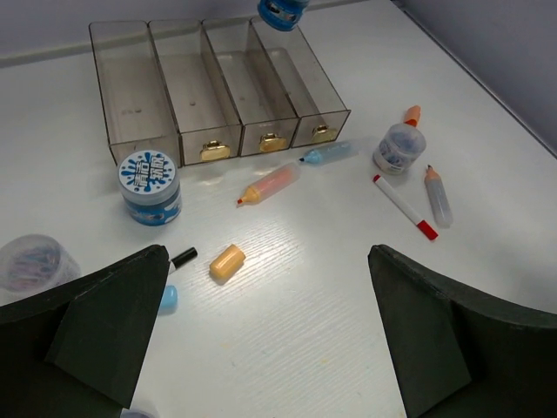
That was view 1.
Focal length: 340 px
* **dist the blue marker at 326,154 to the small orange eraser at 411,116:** 18.5 cm
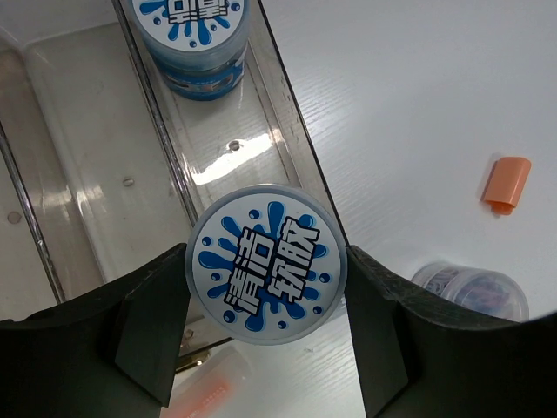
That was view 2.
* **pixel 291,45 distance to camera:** 25.7 cm
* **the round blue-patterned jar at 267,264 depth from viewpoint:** 12.9 cm
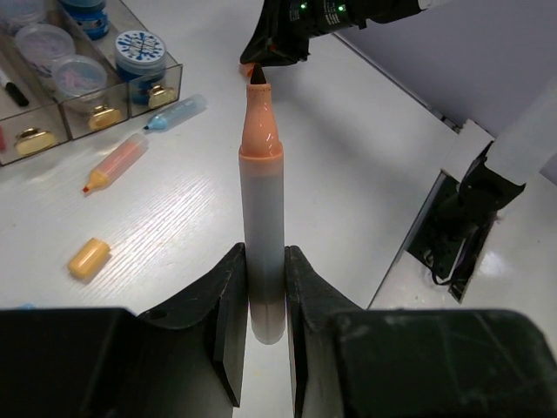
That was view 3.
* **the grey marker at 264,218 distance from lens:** 11.4 cm
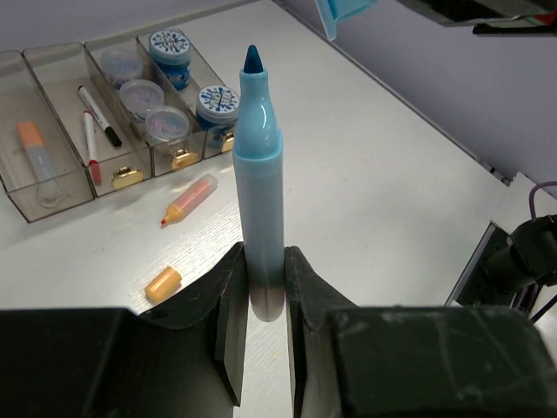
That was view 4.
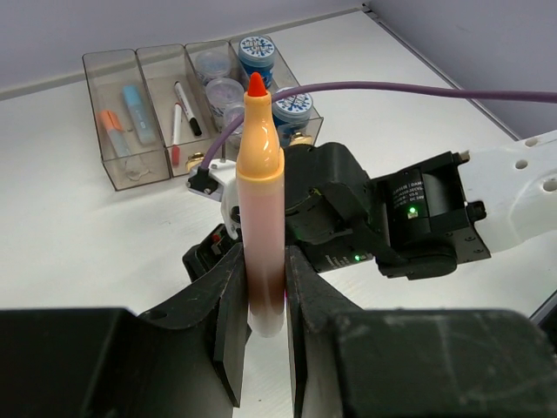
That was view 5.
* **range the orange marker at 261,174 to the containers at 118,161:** 39.3 cm
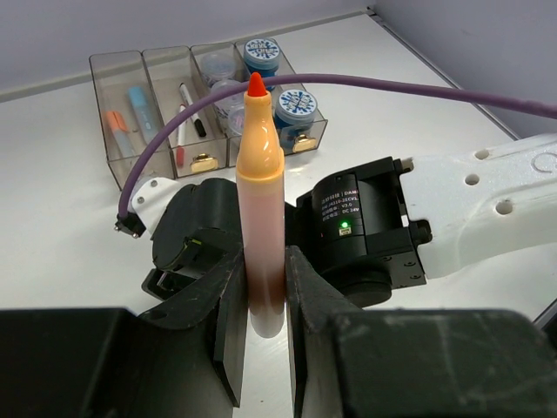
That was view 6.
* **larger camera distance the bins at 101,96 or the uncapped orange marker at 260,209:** the bins
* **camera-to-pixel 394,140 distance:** 61.4 cm
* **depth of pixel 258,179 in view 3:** 10.6 cm
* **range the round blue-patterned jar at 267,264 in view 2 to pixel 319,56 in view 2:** 19.3 cm
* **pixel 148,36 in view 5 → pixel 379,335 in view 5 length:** 73.1 cm
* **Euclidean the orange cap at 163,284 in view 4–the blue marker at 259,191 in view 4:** 33.1 cm
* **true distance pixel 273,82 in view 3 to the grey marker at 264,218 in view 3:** 51.7 cm
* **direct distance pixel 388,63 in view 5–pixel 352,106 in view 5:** 18.2 cm
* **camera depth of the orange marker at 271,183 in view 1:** 45.6 cm
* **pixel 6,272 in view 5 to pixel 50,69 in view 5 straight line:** 36.6 cm
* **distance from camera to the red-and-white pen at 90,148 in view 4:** 46.2 cm
